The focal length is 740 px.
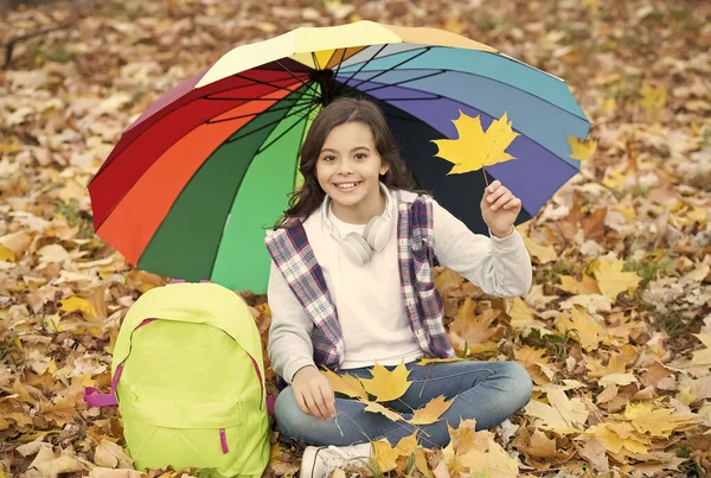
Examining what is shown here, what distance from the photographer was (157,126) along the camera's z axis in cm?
258

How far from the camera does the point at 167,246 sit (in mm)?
2881

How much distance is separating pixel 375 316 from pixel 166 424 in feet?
2.44

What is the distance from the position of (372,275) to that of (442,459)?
24.8 inches

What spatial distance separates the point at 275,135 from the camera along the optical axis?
2.93 metres

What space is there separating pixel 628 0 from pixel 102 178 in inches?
248

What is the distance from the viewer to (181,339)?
85.7 inches

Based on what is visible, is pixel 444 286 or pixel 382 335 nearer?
pixel 382 335

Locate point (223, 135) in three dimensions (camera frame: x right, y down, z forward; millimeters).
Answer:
(-507, -396, 2838)

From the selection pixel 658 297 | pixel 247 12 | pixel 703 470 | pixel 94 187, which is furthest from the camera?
pixel 247 12

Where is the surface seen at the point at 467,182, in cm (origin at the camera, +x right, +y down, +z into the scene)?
(43, -22, 285)

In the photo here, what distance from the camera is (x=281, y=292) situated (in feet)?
8.12

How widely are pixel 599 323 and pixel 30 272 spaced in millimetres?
2473

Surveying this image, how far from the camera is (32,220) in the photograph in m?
3.71

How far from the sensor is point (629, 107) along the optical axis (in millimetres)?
5297

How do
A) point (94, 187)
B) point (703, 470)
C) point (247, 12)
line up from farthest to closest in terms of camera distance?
1. point (247, 12)
2. point (94, 187)
3. point (703, 470)

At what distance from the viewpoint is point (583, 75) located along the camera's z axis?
5871 millimetres

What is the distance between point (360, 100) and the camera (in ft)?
8.28

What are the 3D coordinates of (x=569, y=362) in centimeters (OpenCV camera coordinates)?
(79, 46, 274)

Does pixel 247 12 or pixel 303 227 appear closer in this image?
pixel 303 227

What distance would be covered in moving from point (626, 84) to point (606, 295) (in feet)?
9.95

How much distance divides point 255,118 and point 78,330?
110 centimetres
